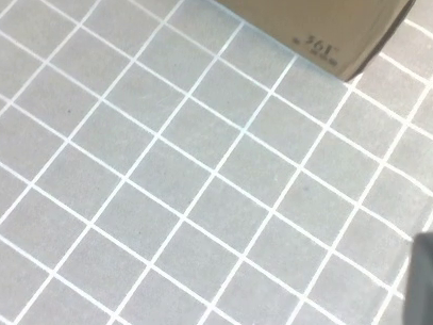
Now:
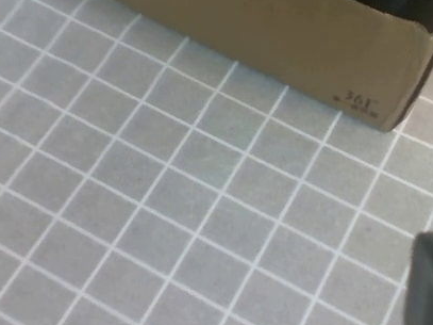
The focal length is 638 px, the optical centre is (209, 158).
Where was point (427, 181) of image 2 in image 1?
[372, 143]
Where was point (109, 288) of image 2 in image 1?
[24, 228]
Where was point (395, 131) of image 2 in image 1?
[347, 86]
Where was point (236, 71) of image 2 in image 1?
[187, 3]
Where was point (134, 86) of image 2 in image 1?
[72, 6]
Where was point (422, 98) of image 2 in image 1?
[380, 54]
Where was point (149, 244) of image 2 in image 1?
[73, 184]
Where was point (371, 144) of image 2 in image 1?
[321, 98]
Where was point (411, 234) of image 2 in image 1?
[350, 199]
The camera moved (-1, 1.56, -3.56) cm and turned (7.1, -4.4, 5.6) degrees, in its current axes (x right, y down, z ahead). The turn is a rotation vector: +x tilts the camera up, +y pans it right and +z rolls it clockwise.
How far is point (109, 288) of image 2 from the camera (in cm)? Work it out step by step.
Match in image 1: (24, 228)
Lens distortion: small
With the camera's turn undone = (24, 228) rotated by (-7.1, 4.4, -5.6) degrees = (84, 323)
Disparity in y = 323 − 288 = 35 px
Pixels from centre = 323 − 158 = 165 px
Depth = (focal length × move down − pixels from centre × move ahead) / disparity = (638 × 1.56 − 165 × (-3.56)) / 35 = (995.28 − (-587.4)) / 35 = 1582.68 / 35 = 45.2 cm
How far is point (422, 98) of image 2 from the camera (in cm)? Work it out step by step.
Match in image 1: (380, 54)
Lens distortion: small
With the camera's turn undone = (380, 54) rotated by (-7.1, 4.4, -5.6) degrees = (424, 114)
Disparity in y = 114 − 98 = 16 px
Pixels from centre = 114 − 158 = -44 px
Depth = (focal length × move down − pixels from centre × move ahead) / disparity = (638 × 1.56 − (-44) × (-3.56)) / 16 = (995.28 − 156.64) / 16 = 838.64 / 16 = 52.4 cm
